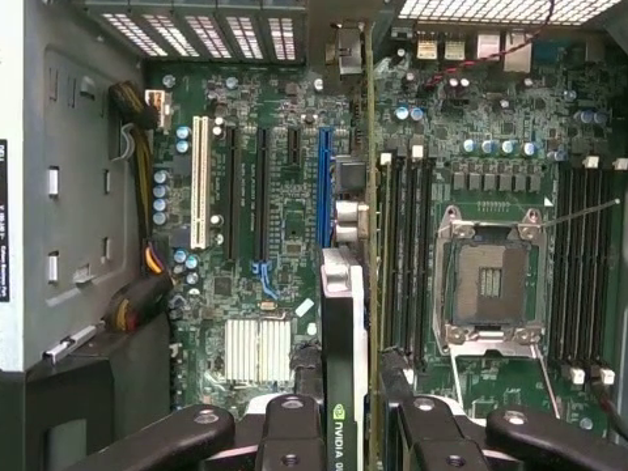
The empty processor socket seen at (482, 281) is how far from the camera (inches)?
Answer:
14 in
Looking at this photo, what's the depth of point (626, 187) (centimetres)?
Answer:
35 cm
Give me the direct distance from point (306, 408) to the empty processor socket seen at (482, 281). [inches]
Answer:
11 in
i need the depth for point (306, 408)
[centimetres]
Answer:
11 cm
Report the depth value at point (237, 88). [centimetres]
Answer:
34 cm
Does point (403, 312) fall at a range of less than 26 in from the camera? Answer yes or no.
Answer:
yes
